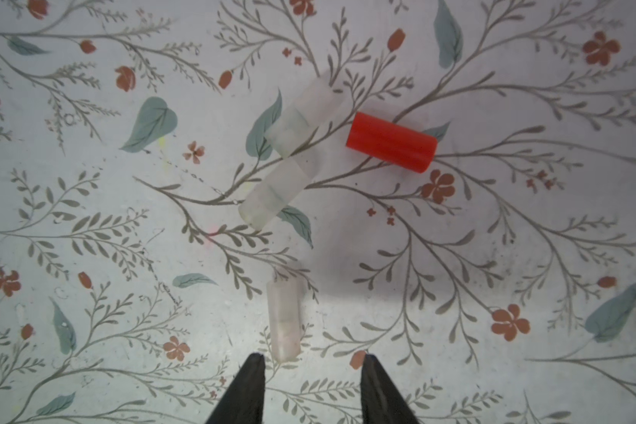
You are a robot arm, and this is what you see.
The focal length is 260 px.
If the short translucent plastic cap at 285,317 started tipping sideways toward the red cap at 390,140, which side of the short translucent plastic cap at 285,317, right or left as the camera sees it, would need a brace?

right

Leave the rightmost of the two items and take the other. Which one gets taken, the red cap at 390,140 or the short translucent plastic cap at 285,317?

the short translucent plastic cap

